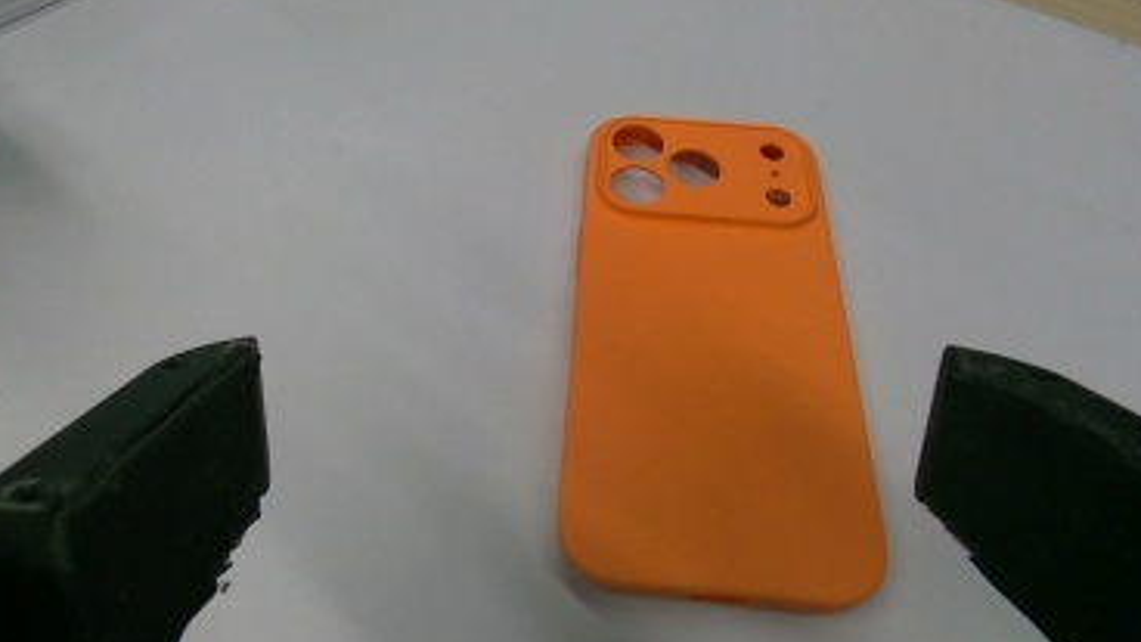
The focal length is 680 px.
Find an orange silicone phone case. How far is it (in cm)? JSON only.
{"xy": [723, 503], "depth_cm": 15.6}
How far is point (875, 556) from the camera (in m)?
0.15
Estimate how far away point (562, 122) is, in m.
0.24
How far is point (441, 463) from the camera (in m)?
0.17
